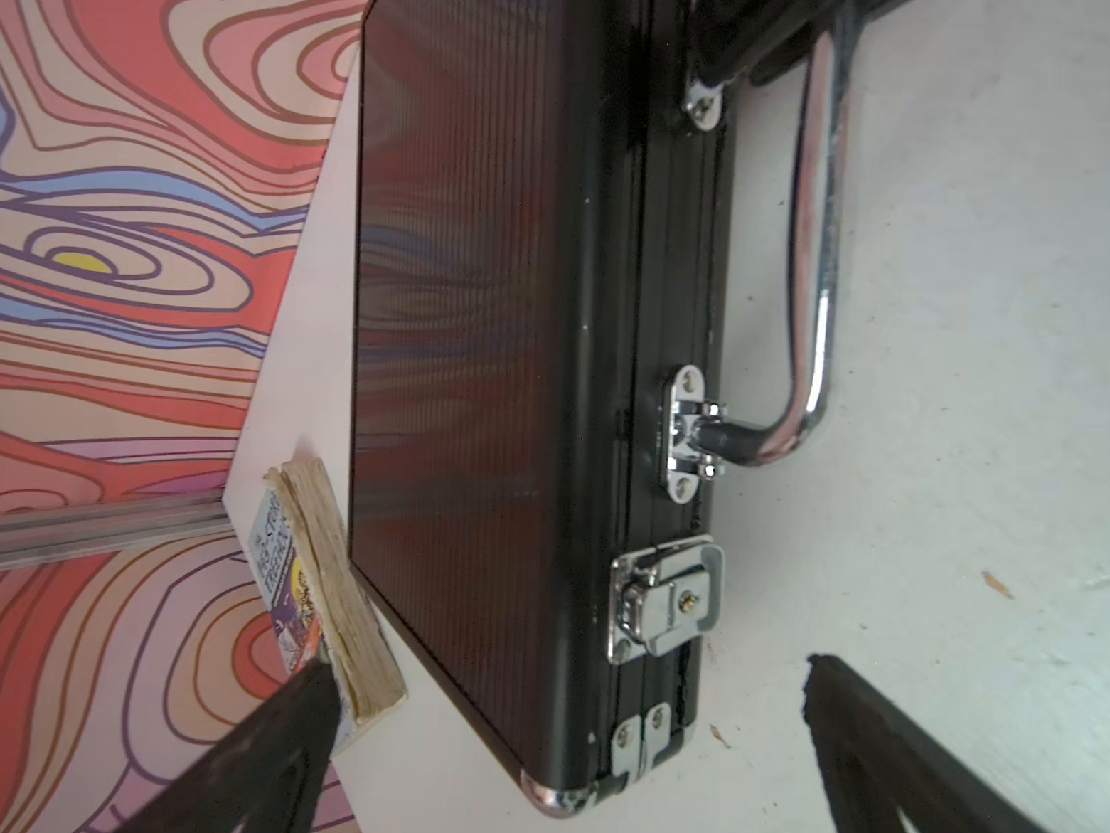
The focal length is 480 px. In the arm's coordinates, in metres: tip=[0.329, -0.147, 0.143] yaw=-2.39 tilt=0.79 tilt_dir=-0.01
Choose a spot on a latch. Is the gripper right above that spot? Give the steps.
Latch: pixel (668, 579)
Going straight down, the gripper lands at: (641, 634)
Error right in the picture: about 0.003 m
Error up in the picture: about 0.012 m
Picture right, in the arm's axes = (cos(yaw), sin(yaw)) = (cos(-2.39), sin(-2.39)) = (-0.731, -0.683)
Picture up, in the arm's axes = (-sin(yaw), cos(yaw)) = (0.683, -0.731)
Move = error right * picture right + error up * picture up = 0.003 * (-0.731, -0.683) + 0.012 * (0.683, -0.731) = (0.006, -0.011) m
Target = tip + move = (0.329, -0.147) + (0.006, -0.011) = (0.335, -0.158) m
Length of the move = sqrt(0.006^2 + (-0.011)^2) = 0.013 m
Lined up (within 0.02 m)? 0.013 < 0.02, so yes
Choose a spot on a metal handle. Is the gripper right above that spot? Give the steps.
Metal handle: pixel (748, 446)
Going straight down, the gripper lands at: (641, 634)
Error right in the picture: about 0.025 m
Error up in the picture: about 0.045 m
Picture right, in the arm's axes = (cos(yaw), sin(yaw)) = (cos(-2.39), sin(-2.39)) = (-0.731, -0.683)
Picture up, in the arm's axes = (-sin(yaw), cos(yaw)) = (0.683, -0.731)
Move = error right * picture right + error up * picture up = 0.025 * (-0.731, -0.683) + 0.045 * (0.683, -0.731) = (0.012, -0.050) m
Target = tip + move = (0.329, -0.147) + (0.012, -0.050) = (0.341, -0.197) m
Length of the move = sqrt(0.012^2 + (-0.050)^2) = 0.051 m
Lined up (within 0.02 m)? 0.051 >= 0.02, so no
